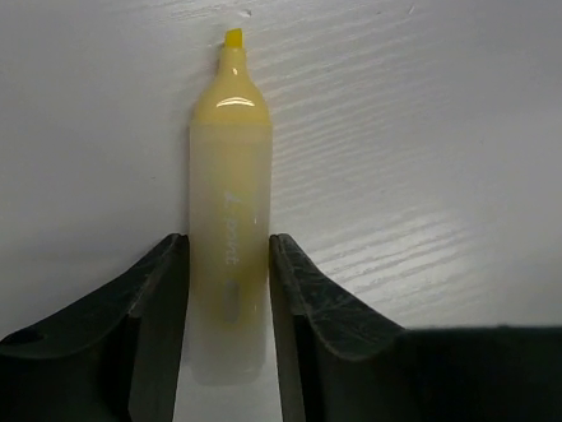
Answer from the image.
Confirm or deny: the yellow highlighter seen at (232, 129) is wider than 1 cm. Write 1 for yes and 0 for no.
1

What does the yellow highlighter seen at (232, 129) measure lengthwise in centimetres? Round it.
10 cm

